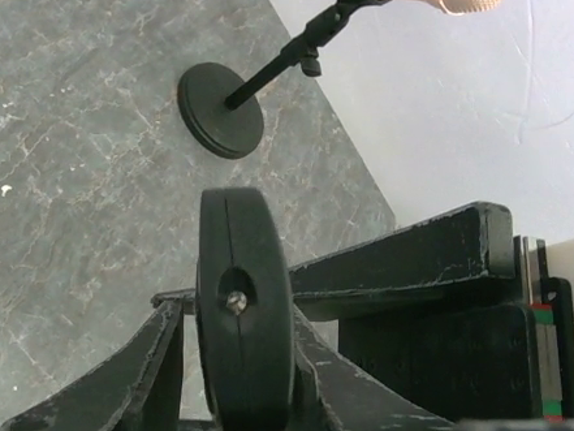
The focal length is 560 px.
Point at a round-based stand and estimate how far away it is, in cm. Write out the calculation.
Pixel: (228, 130)
Opposite edges: (192, 66), (247, 154)
Span in pixels = sqrt((247 - 192)**2 + (154 - 66)**2) = 104 px
True span ~ 11.3 cm
Depth = focal length * true span / span in pixels = 560 * 11.3 / 104 = 60.8 cm
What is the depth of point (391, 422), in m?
0.075
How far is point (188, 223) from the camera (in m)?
0.562
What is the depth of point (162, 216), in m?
0.543
